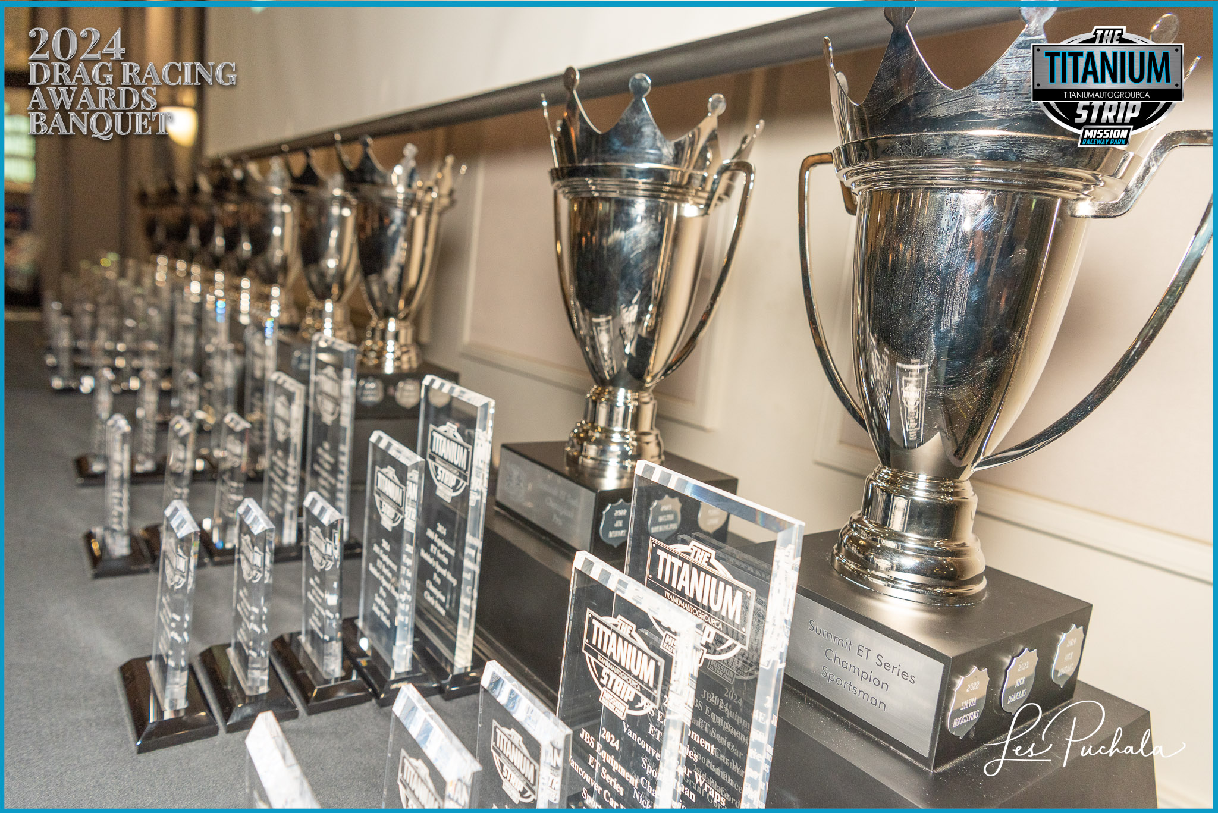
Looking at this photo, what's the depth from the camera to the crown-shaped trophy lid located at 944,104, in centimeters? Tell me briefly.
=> Estimated at 62.5 cm.
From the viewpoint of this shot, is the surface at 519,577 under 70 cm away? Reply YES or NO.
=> NO
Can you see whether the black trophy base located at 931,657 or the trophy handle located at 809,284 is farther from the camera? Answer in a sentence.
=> I'd go with the trophy handle.
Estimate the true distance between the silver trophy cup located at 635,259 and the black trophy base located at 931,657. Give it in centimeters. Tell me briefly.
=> ~43.8 cm
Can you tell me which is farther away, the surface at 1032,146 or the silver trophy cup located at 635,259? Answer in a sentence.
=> The more distant is the silver trophy cup located at 635,259.
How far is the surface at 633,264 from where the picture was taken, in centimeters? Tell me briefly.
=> About 92.2 cm.
